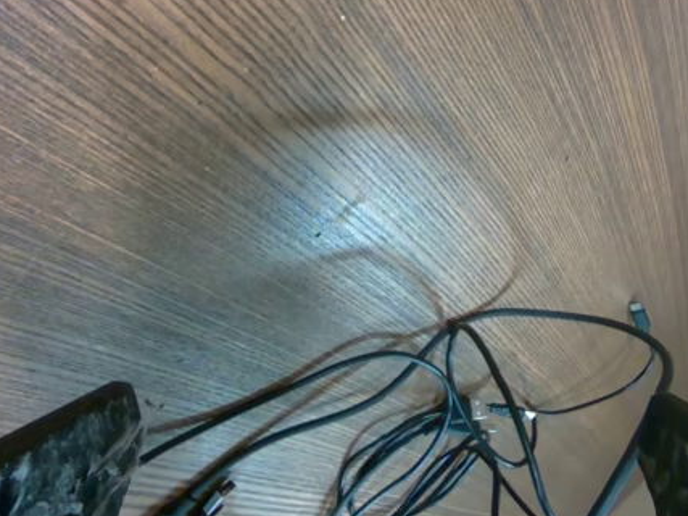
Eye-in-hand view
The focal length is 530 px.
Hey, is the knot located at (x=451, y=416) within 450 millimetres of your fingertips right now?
Yes.
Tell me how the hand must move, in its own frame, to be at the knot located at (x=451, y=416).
Right 35 millimetres; down 178 millimetres; forward 173 millimetres.
